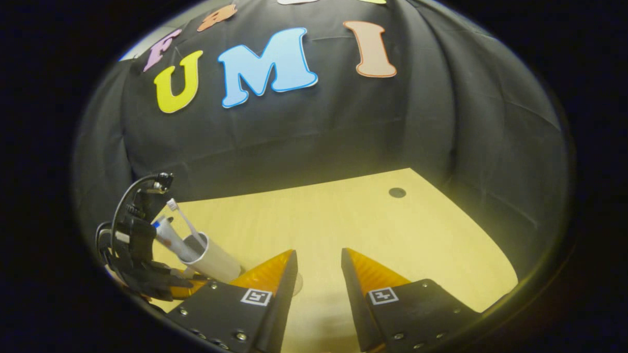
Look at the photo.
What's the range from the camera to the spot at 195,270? 18.0 cm
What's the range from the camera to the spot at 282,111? 51.3 cm
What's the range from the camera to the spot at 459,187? 48.6 cm
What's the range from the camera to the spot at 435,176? 58.6 cm
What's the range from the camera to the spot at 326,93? 47.8 cm
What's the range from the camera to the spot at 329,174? 61.6 cm
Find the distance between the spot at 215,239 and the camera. 37.1 cm
